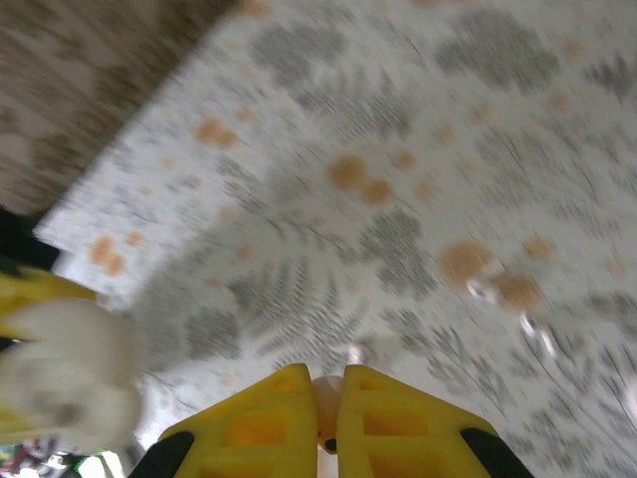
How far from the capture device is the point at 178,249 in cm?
43.6

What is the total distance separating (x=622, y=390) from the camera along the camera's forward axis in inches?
9.36

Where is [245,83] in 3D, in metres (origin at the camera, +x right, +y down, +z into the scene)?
(-0.099, -0.202, 0.504)

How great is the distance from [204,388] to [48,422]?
0.822 feet

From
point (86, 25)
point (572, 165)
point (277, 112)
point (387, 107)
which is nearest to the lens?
point (572, 165)

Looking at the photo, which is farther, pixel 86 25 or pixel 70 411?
pixel 86 25

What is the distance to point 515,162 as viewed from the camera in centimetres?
32.1

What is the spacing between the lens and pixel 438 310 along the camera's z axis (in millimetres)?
300

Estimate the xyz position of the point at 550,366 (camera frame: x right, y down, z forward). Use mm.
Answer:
(153, 86, 257)

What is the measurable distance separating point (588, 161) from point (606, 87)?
7.2cm

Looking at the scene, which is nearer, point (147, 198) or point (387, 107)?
point (387, 107)

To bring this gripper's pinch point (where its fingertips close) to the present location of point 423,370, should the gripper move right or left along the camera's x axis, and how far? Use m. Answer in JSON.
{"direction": "right", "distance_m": 0.075}

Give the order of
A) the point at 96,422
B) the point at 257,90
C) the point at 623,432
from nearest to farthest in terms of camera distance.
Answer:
the point at 96,422, the point at 623,432, the point at 257,90

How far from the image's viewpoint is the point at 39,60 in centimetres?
52.7

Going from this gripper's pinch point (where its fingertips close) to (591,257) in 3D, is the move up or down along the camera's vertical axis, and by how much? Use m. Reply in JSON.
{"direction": "up", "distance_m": 0.022}

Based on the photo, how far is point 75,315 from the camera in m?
0.120

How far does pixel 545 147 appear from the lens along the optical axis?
0.315m

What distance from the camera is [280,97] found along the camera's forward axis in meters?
0.467

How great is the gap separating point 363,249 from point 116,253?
318mm

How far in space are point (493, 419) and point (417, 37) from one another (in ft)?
1.228

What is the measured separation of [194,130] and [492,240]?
1.280ft

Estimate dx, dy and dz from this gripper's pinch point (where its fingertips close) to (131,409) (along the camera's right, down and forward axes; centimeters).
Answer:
(-6.2, 2.0, 3.1)

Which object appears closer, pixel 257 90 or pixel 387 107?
pixel 387 107

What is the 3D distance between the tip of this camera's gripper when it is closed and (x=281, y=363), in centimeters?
25.4

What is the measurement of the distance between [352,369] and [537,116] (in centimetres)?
32.8

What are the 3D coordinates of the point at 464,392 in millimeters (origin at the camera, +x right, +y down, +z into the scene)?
(100, 108, 272)

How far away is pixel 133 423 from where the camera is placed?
0.125 meters
